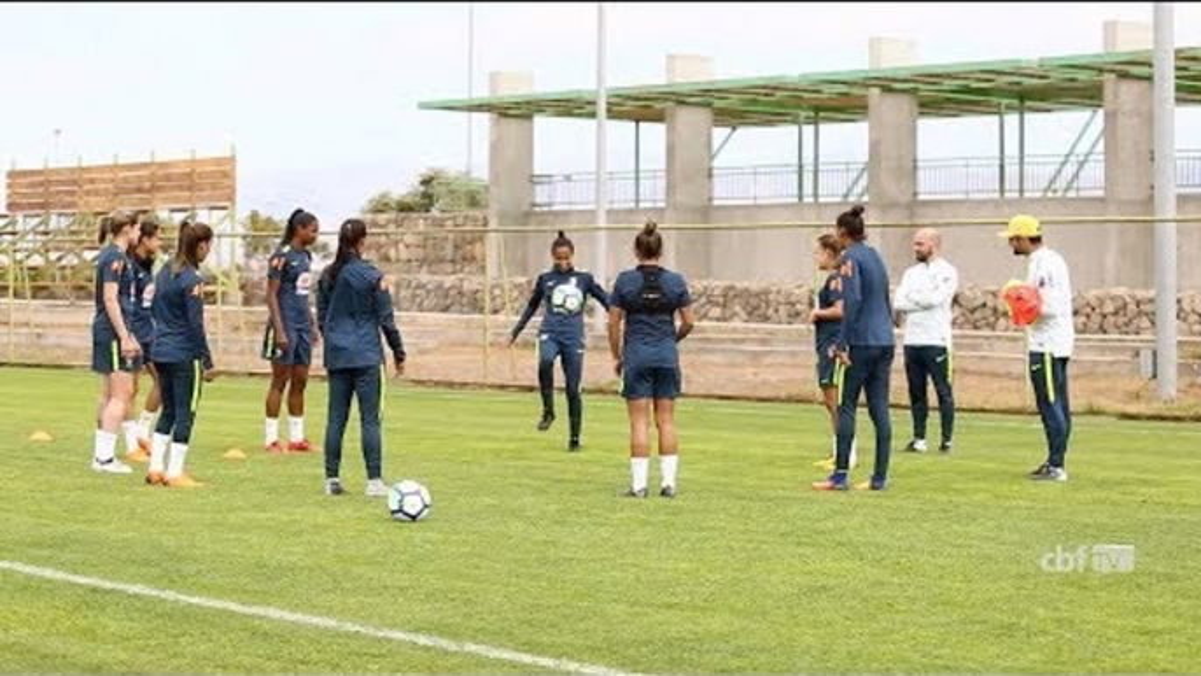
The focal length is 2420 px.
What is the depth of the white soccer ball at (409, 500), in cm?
1392.2
